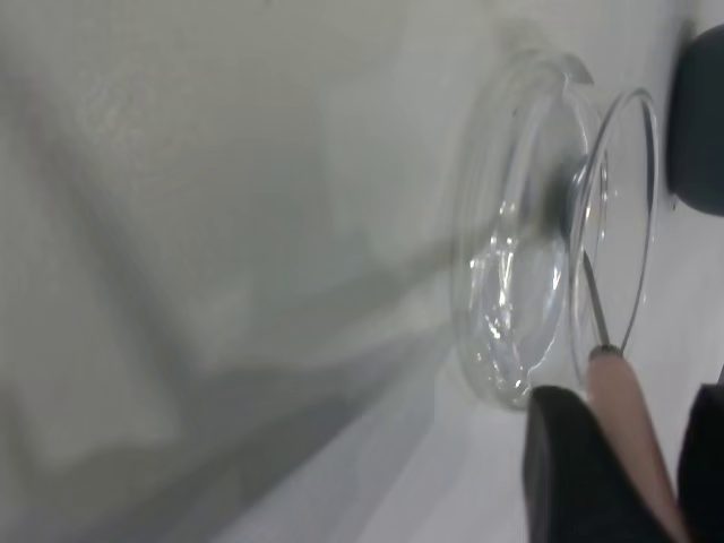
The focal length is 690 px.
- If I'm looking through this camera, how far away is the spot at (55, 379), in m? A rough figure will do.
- 0.08 metres
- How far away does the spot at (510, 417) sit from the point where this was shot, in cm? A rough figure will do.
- 20 centimetres
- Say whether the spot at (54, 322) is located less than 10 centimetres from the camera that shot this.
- Yes
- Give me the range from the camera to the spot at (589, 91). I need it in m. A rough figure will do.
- 0.22 metres
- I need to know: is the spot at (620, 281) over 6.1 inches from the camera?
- Yes
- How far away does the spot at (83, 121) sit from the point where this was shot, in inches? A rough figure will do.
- 3 inches
